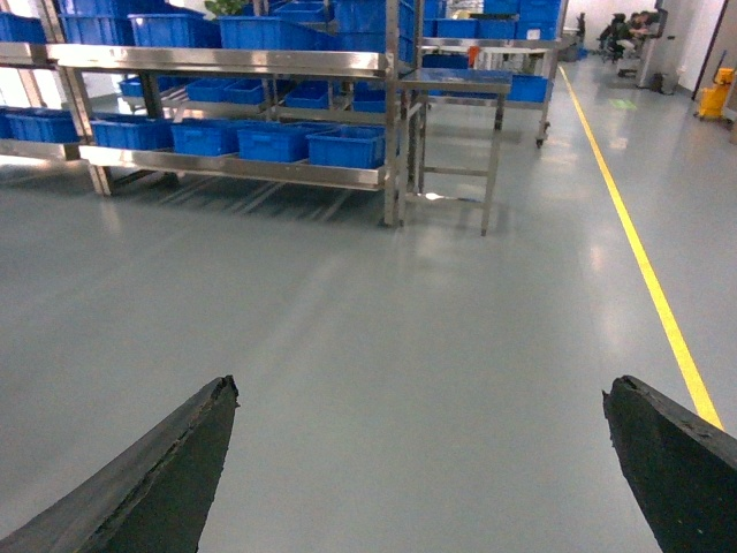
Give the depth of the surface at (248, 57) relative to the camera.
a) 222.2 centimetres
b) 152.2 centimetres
a)
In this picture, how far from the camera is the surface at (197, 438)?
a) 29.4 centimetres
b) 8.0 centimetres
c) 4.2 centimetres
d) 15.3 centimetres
b)
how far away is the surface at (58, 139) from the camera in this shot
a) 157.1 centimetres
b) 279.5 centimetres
b)
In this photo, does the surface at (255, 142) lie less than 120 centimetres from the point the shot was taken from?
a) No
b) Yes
a)
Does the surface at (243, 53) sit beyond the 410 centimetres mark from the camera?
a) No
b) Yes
a)
